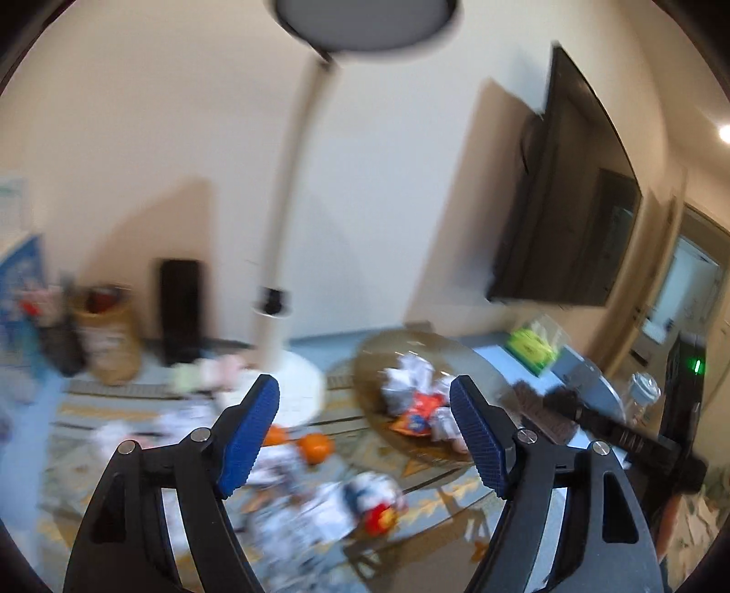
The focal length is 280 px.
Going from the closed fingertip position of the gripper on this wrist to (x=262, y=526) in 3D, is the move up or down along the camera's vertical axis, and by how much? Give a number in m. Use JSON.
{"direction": "down", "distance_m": 0.168}

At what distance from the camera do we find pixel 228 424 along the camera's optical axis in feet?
0.252

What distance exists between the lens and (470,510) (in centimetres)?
26.4

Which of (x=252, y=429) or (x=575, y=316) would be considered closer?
(x=252, y=429)

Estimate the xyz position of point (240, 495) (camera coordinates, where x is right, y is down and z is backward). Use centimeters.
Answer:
(-13.0, 20.5, -22.9)

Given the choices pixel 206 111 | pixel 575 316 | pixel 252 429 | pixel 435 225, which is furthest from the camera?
pixel 575 316

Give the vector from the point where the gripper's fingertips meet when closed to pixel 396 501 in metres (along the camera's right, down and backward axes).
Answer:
(0.037, 0.174, -0.111)

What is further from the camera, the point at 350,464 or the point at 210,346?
the point at 210,346

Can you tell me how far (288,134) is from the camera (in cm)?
30.6

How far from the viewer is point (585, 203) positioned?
0.463 m

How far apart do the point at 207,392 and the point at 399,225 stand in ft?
1.275

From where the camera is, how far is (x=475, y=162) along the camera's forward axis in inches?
16.90

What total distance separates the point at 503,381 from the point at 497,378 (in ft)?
0.041

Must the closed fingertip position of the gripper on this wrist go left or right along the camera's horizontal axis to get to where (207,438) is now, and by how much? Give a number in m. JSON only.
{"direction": "left", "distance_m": 0.046}

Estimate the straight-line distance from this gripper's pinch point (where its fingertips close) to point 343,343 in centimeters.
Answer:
38.4

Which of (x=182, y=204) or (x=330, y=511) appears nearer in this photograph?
(x=330, y=511)

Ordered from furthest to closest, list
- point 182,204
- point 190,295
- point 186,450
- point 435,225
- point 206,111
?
1. point 435,225
2. point 190,295
3. point 182,204
4. point 206,111
5. point 186,450

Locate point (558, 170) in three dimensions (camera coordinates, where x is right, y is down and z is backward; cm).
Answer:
(36.8, -24.9, -38.3)

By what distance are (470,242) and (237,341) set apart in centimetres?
46.9

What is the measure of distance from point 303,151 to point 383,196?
173 millimetres

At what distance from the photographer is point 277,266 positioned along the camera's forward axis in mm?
325

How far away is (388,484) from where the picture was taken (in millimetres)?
254

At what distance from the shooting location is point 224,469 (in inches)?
2.40

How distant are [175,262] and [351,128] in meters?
0.303

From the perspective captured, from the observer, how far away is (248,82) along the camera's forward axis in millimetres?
246

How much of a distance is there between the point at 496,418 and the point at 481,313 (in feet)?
2.075

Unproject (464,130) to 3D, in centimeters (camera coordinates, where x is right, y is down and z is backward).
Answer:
(17.6, -29.7, -38.9)
